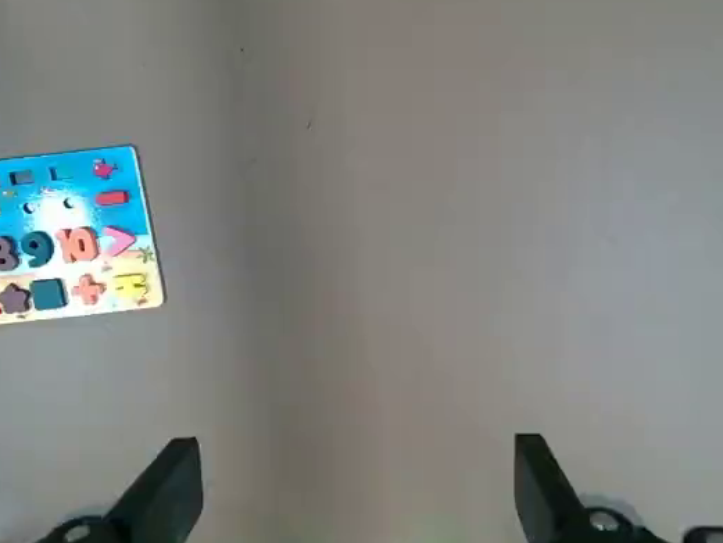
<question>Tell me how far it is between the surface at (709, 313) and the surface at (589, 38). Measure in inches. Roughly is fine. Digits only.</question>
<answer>13</answer>
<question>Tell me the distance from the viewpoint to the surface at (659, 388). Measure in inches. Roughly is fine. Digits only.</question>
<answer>24</answer>
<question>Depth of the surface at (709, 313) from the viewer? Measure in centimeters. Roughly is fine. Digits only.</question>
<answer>58</answer>
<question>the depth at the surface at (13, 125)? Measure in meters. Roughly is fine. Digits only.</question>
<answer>0.58</answer>
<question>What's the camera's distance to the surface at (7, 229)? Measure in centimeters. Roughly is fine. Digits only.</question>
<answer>61</answer>
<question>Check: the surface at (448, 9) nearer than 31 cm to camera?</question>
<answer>No.</answer>
